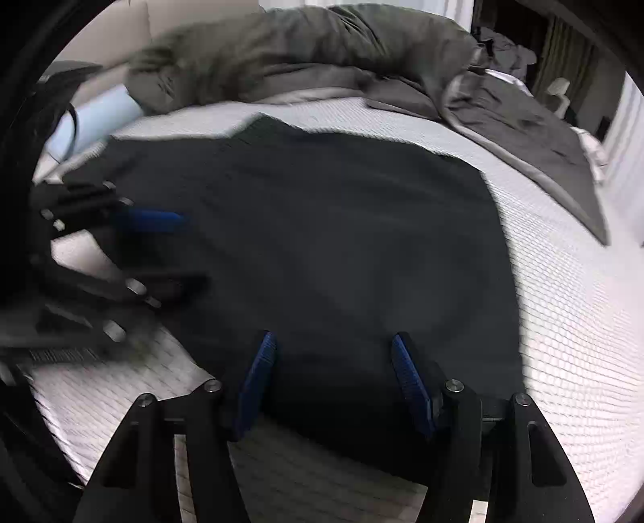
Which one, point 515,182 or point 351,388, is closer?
point 351,388

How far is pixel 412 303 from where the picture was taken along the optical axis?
139mm

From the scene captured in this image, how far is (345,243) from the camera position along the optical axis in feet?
0.530

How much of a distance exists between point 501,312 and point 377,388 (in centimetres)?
10.0

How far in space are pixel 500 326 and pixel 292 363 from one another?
131mm

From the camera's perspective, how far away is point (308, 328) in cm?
13.1

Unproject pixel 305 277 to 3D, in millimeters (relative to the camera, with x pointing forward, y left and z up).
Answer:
(149, 15, -3)

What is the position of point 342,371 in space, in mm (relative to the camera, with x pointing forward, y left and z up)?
(117, -6, -49)

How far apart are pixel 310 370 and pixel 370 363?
31 mm

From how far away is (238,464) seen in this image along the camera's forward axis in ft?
0.280

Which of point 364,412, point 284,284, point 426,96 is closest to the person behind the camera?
point 364,412

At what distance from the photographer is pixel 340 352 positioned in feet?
0.402

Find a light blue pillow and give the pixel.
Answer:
[97, 117]

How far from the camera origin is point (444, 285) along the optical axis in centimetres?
14.6

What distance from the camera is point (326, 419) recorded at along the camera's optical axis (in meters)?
0.103

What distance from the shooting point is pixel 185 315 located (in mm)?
132

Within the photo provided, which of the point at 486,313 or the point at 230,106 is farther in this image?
the point at 230,106

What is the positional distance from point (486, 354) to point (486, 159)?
0.401 m
